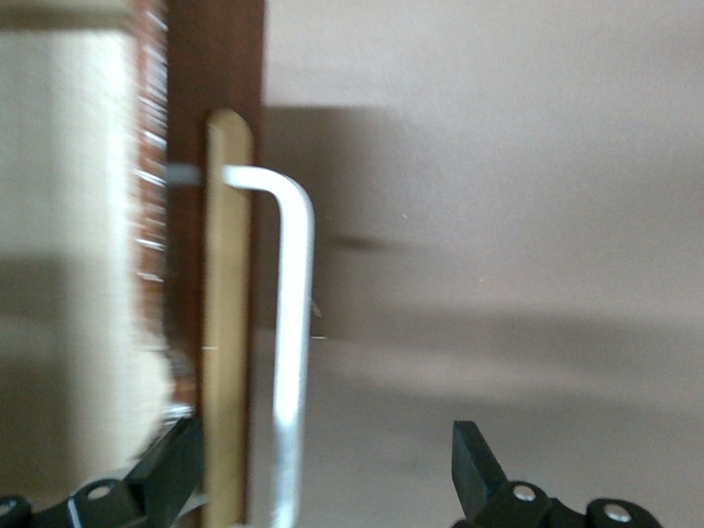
[INFO] distance camera to the white U-shaped handle (inches): 6
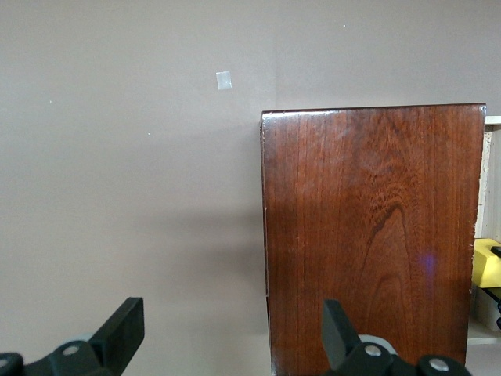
[INFO] distance camera to the yellow block (inches): 17
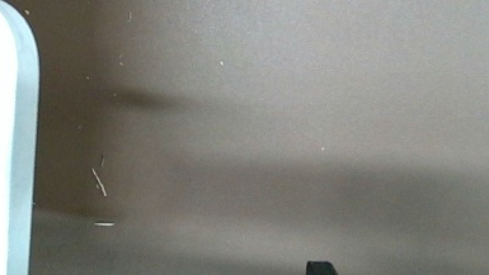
[INFO] distance camera to the white U-shaped handle (inches): 4
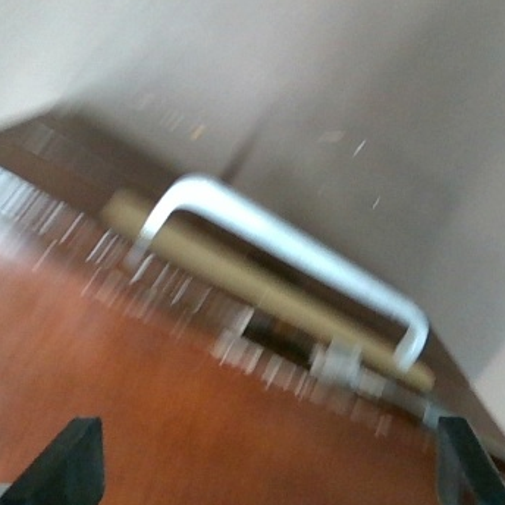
[INFO] distance camera to the white U-shaped handle (inches): 11
